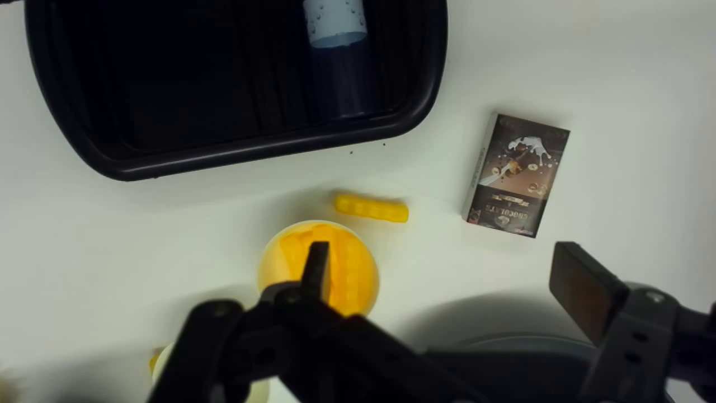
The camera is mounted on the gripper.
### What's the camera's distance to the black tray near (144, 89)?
Around 283 mm.

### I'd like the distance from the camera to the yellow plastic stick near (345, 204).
284 mm from the camera.

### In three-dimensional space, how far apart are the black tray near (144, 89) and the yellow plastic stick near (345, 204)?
Just about 160 mm.

